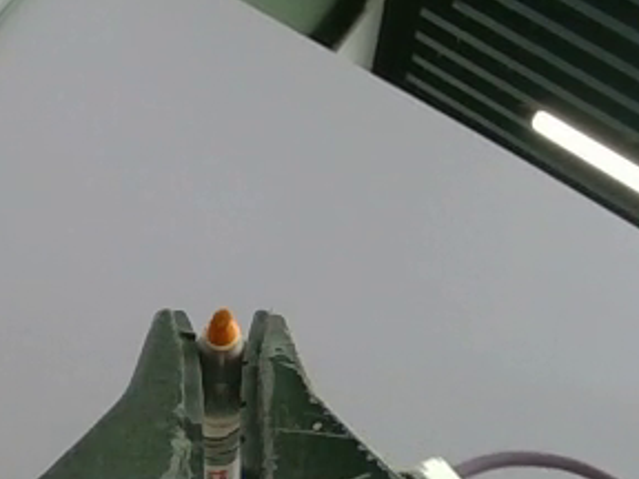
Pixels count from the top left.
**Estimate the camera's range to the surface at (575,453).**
0.877 meters

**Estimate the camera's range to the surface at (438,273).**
0.921 meters

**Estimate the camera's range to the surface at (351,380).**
0.892 meters

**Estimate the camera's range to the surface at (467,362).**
0.898 meters

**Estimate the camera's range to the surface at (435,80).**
3.581 meters

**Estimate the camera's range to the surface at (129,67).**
0.977 meters

